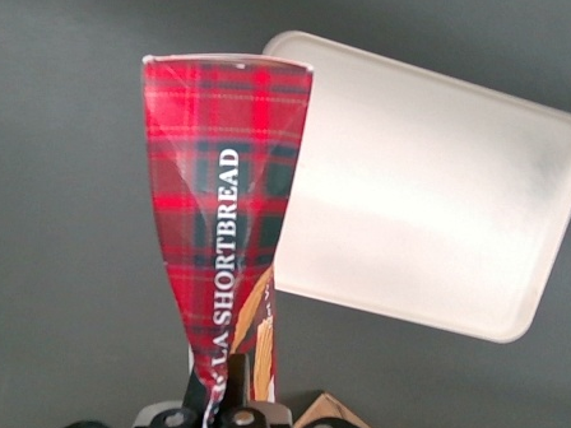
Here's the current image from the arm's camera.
Question: How far away does the tray @ (441, 213) sit from the point where this was shot? Report lengths in m.
Answer: Approx. 0.561 metres.

Question: Less than 0.05 metres between the lens and point (238, 83)?
Answer: No.

Question: Could you check which is nearer to the camera, point (469, 156) or the box @ (226, 187)?
Answer: The box @ (226, 187).

Question: Could you estimate how far point (10, 57) is from the camera? Report lengths in m.
Answer: Approx. 0.472 metres.

Question: Looking at this photo, what's the depth of point (353, 330)? Report lengths in m.
Answer: Approx. 0.571 metres.

Question: Say whether point (515, 59) is located less than 0.4 metres from the camera that shot this.
Answer: No.

